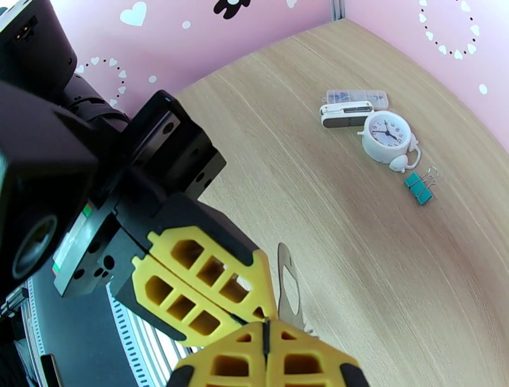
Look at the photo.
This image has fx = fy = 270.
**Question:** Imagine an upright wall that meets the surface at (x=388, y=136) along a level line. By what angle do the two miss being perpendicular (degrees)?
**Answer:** 4 degrees

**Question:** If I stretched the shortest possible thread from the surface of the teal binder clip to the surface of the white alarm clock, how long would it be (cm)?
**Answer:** 1.5 cm

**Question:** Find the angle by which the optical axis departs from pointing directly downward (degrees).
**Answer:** 30 degrees

